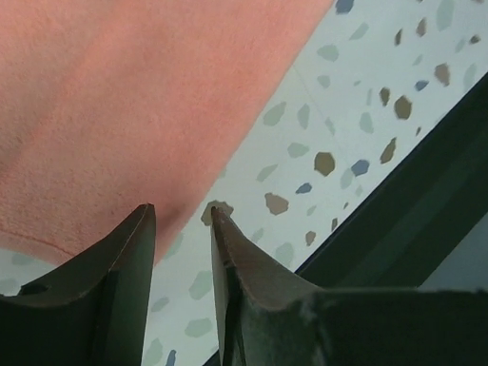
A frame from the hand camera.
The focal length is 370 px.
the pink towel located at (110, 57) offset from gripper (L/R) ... Left by 27 mm.
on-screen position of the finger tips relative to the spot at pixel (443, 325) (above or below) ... Above.
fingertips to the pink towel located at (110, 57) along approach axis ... 44 mm.
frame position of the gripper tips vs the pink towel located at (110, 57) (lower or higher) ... Lower.
